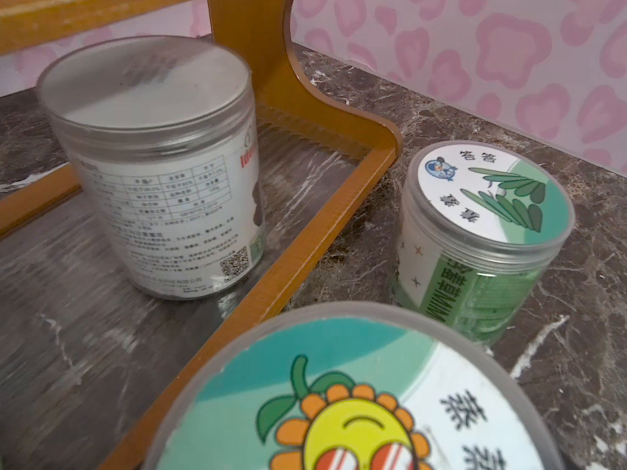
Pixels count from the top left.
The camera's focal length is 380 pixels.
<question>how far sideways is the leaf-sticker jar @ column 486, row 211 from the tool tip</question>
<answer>right 2.4 in</answer>
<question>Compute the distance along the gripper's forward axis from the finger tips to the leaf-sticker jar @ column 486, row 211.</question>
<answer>about 4.0 in</answer>
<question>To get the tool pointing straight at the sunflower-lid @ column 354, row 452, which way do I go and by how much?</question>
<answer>left 0.0 in; up 1.0 in</answer>
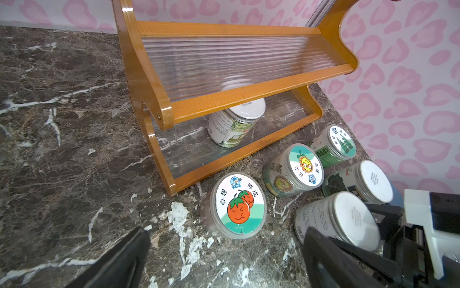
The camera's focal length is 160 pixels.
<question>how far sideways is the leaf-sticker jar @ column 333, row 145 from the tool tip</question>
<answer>right 9.6 in</answer>
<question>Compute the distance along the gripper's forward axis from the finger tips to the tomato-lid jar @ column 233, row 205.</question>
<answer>about 3.9 in</answer>
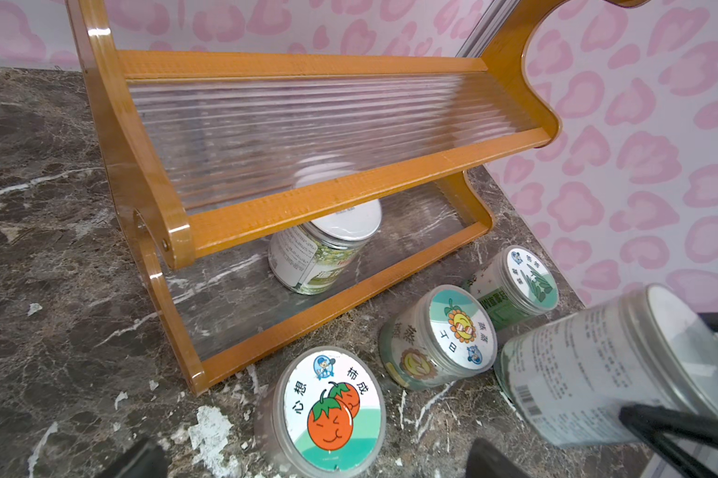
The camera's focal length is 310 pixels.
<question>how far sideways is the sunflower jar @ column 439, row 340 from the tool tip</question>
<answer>right 4.5 in</answer>
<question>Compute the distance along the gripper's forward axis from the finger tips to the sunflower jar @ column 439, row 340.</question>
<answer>about 6.5 in</answer>
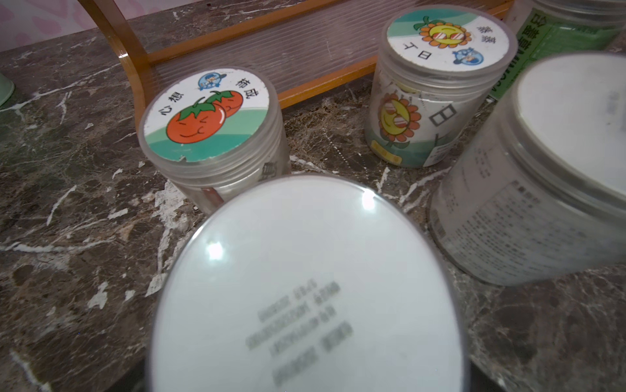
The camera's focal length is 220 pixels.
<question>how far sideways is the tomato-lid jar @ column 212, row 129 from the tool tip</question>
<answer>left 2.0 in</answer>
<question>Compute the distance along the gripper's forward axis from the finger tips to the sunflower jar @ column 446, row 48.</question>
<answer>about 4.0 in</answer>
